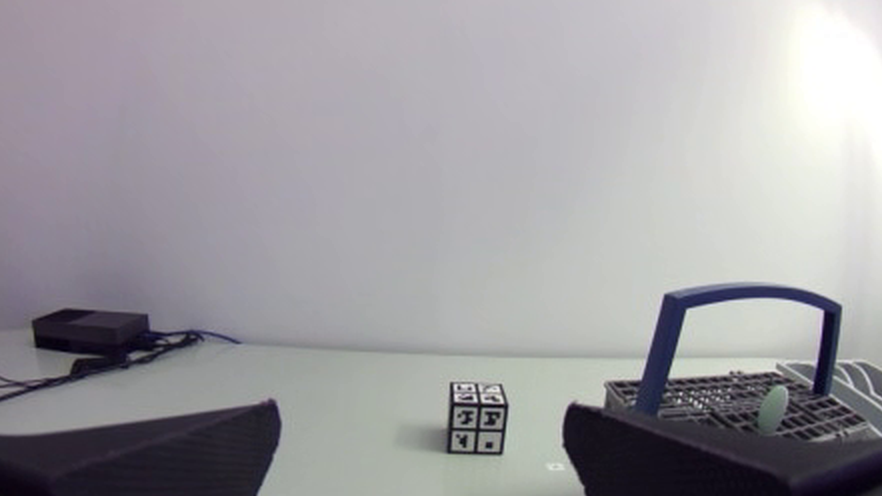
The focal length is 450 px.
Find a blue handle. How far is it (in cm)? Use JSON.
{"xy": [683, 301], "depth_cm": 26.3}
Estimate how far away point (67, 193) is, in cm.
75.9
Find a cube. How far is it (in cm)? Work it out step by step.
Position in the image: (477, 401)
Edges: (449, 418), (507, 418)
Apparent size = 507 - 449 = 58 px
Real size ≈ 6.0 cm
Distance from the camera = focal length · real size / apparent size = 450 · 6.0 / 58 = 46.6 cm
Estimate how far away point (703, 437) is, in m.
0.061
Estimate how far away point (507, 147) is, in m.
0.743
